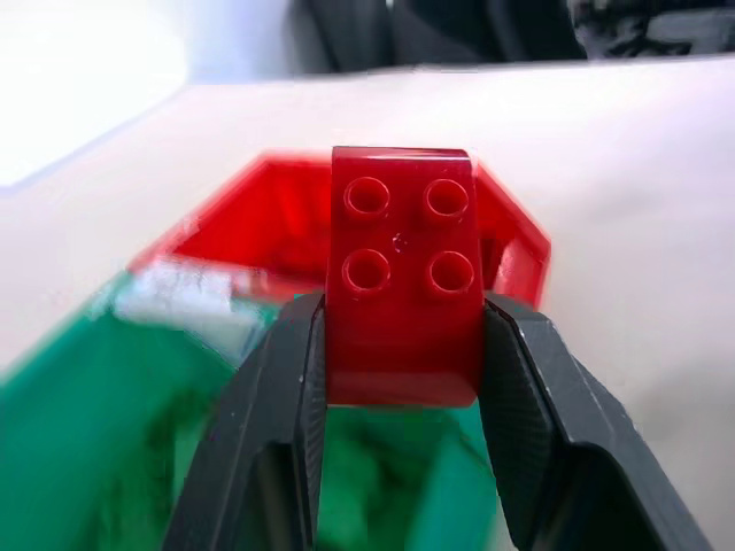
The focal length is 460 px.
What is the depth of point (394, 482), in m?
0.167
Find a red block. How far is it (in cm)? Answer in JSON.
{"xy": [404, 270], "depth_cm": 9.1}
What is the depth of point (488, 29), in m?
0.878
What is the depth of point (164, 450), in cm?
19.8
